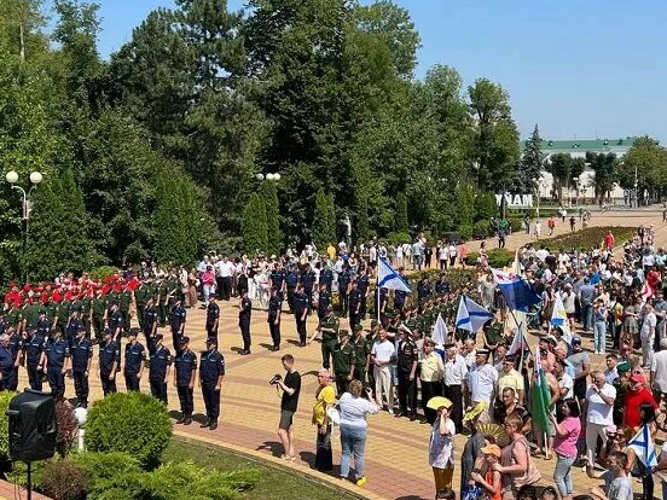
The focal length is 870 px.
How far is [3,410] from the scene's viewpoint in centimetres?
1220

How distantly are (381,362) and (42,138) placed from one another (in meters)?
20.0

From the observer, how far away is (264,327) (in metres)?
25.1

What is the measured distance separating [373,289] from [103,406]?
1602 cm

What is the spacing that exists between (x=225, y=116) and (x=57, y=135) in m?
13.2

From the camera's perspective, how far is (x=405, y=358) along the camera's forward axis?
16.0 metres

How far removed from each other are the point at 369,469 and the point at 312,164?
33267 millimetres

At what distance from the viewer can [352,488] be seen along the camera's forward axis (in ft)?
38.7

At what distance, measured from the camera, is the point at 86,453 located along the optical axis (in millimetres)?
11693

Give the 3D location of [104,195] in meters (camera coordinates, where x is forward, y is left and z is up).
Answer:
(37.27, 9.89, 2.37)

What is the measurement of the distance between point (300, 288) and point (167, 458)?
1016cm

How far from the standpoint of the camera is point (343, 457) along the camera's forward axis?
1219cm

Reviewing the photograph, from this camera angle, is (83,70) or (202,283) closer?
(202,283)

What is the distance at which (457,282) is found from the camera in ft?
109

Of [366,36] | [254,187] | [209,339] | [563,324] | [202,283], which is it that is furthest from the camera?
[366,36]

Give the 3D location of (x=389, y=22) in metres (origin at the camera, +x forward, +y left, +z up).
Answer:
(74.69, -4.72, 19.32)

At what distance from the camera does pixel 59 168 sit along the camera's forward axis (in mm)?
36179

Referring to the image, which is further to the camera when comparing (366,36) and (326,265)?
(366,36)

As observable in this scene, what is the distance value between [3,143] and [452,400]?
20.6m

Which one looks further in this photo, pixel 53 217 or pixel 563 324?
pixel 53 217

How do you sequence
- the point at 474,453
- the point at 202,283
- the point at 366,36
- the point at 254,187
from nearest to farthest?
the point at 474,453 < the point at 202,283 < the point at 254,187 < the point at 366,36

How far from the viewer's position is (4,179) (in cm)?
2954

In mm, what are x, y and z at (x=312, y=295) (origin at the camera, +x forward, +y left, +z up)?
(23748, 586, -1234)
